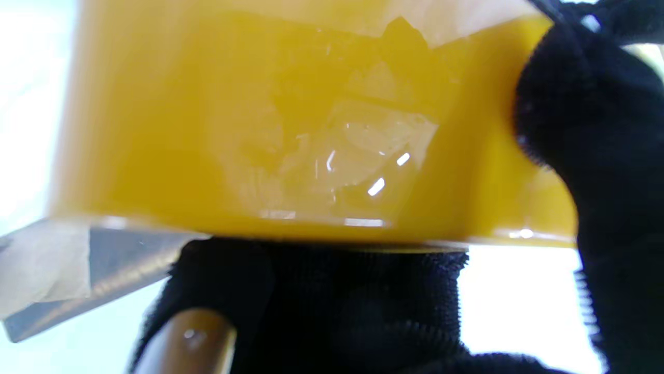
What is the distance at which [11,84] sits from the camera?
17.7cm

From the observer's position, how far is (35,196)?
1.189 feet

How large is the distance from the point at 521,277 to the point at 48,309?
861 mm

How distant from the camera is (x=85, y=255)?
18.38 inches

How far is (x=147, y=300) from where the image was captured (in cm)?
46.8

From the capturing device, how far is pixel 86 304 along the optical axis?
0.46m

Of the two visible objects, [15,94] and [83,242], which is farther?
[83,242]

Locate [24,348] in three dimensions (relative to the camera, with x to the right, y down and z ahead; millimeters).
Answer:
(-480, 252, 432)

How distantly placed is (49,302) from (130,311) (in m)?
0.13

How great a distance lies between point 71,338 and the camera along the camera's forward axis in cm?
44.4

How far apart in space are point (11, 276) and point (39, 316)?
3.10 inches

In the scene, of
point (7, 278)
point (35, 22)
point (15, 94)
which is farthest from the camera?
point (7, 278)

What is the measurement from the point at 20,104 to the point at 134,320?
0.40 meters

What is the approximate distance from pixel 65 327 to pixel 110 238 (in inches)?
5.91

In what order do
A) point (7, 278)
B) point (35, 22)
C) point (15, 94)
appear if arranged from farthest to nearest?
point (7, 278)
point (15, 94)
point (35, 22)

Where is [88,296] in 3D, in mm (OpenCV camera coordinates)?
(-397, 178, 459)

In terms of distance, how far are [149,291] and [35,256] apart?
7.50 inches

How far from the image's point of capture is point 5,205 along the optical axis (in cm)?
34.4

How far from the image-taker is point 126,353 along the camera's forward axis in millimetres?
452

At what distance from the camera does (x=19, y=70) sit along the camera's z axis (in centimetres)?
17.0

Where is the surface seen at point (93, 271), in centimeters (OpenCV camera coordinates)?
(-39.4, 13.9, 46.5)

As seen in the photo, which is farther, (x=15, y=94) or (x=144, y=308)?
(x=144, y=308)
